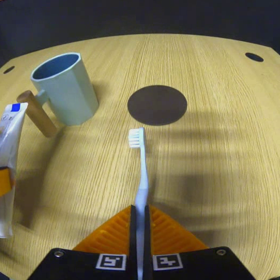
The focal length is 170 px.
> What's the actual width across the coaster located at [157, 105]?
8.7 cm
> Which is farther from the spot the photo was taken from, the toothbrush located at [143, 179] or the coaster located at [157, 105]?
The coaster
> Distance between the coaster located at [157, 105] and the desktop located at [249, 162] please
15.4 cm
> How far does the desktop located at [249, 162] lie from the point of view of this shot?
17.3 cm
